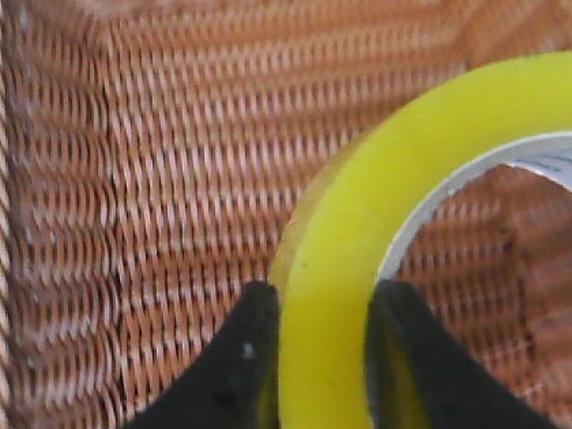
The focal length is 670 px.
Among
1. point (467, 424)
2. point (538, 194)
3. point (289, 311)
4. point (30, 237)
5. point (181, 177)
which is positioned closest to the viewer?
point (467, 424)

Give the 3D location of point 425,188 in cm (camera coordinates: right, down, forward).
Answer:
(2.4, -0.4, 11.6)

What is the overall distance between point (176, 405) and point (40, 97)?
0.698 ft

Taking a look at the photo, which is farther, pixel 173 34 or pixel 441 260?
pixel 173 34

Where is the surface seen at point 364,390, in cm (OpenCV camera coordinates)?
(1.3, 3.0, 11.6)

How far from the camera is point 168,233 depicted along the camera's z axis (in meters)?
0.294

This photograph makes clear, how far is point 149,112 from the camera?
0.305m

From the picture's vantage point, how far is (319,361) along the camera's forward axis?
0.115 metres

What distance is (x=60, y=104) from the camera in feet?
0.915

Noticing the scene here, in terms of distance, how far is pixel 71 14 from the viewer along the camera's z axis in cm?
29.6

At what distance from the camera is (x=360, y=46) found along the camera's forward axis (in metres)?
0.309

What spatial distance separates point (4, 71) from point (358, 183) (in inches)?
7.40

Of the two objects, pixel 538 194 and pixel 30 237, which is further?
pixel 538 194

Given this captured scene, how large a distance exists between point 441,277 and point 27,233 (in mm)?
164

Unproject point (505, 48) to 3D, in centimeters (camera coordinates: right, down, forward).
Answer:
(9.6, -7.3, 28.6)

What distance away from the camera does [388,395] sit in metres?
0.106

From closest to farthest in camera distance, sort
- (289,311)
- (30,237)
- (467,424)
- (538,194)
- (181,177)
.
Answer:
(467,424), (289,311), (30,237), (538,194), (181,177)

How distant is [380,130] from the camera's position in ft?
0.381

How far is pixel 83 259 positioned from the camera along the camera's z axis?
275 mm

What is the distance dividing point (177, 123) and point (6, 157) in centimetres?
8.0

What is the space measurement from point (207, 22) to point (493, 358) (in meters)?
0.197

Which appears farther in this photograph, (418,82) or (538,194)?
(418,82)

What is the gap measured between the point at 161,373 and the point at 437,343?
0.203 m
